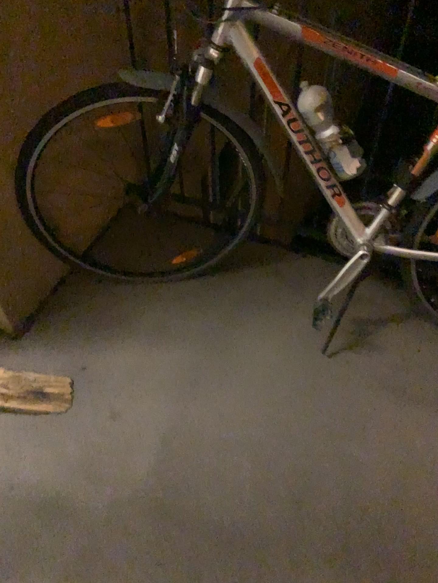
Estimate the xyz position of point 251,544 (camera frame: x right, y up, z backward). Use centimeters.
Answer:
(7, -58, -108)

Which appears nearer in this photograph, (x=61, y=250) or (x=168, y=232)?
(x=61, y=250)

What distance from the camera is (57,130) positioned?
1242mm

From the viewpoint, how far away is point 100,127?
64.9 inches

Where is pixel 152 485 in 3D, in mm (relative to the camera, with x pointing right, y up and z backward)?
(-158, -485, -1175)

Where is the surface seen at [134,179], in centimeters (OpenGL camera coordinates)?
(-32, 41, -187)

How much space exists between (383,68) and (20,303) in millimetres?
1142

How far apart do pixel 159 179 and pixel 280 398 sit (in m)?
0.68

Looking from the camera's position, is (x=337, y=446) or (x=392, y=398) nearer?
(x=337, y=446)

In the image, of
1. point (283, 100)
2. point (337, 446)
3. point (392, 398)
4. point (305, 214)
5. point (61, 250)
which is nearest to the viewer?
point (283, 100)

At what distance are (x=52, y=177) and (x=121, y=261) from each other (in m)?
0.37

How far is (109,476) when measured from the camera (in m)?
1.19

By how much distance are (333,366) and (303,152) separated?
0.60 m

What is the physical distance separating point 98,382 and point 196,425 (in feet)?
1.03

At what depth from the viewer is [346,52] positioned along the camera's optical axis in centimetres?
106

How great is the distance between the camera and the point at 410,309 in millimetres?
1530

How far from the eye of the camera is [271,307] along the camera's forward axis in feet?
5.04

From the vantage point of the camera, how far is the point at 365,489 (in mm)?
1158

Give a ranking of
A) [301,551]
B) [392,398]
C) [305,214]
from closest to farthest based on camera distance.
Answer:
1. [301,551]
2. [392,398]
3. [305,214]

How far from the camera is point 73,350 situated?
144 cm

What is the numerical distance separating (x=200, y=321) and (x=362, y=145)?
70cm

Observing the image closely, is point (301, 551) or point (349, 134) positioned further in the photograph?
point (349, 134)

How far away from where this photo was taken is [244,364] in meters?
1.40
